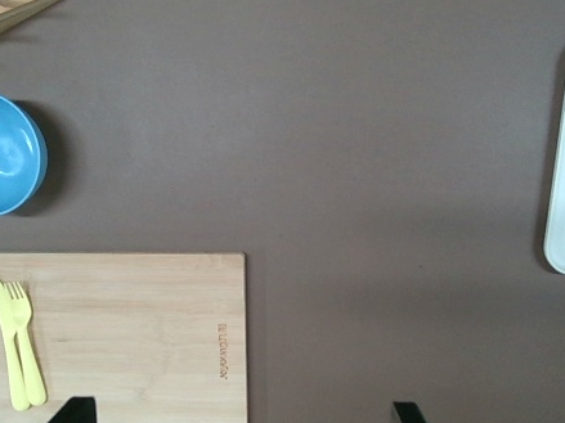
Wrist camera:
Operator: The point at [12, 94] and the point at [80, 399]: which is further from the camera?
Robot: the point at [12, 94]
Operator: What's the camera's distance to the point at [152, 369]?
Robot: 59.2 cm
Operator: Along the viewing direction, how far away is the point at [272, 410]?
Robot: 60.4 cm
Operator: Work out how far the point at [238, 338] is from the point at [272, 410].
Robot: 10.6 cm
